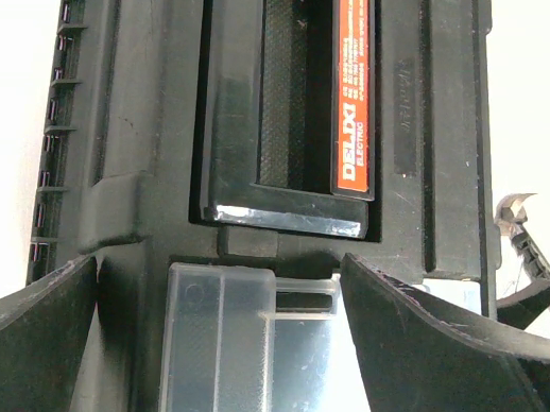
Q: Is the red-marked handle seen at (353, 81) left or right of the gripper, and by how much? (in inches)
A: 2.1 to the right
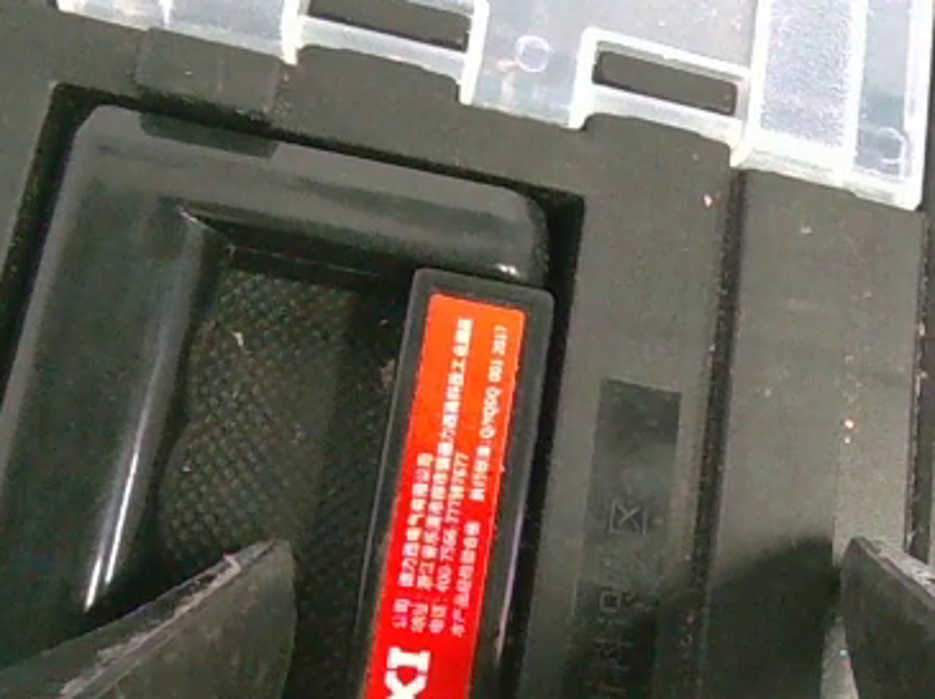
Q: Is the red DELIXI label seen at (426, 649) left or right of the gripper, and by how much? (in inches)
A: 0.7 to the left
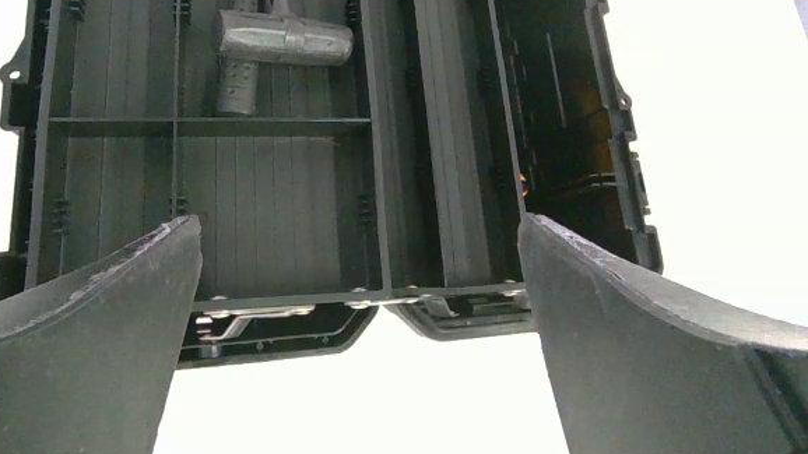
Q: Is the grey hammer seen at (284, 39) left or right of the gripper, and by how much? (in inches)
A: 1.5 to the left
